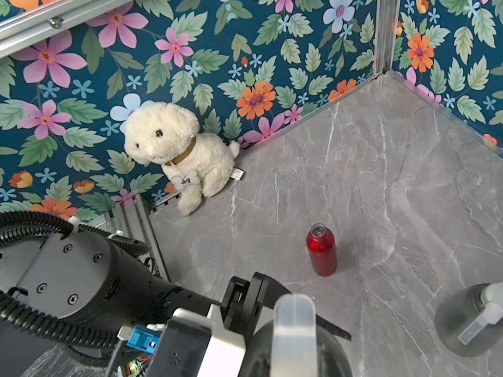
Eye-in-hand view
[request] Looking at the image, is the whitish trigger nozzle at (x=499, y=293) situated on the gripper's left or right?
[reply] right
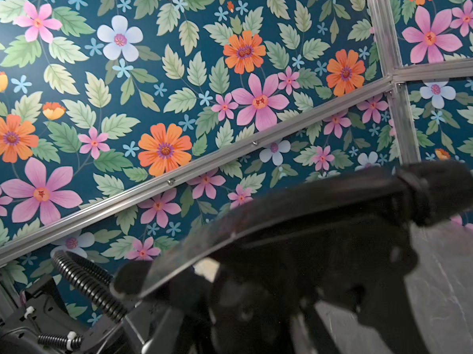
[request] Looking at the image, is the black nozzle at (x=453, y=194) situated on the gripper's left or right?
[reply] right
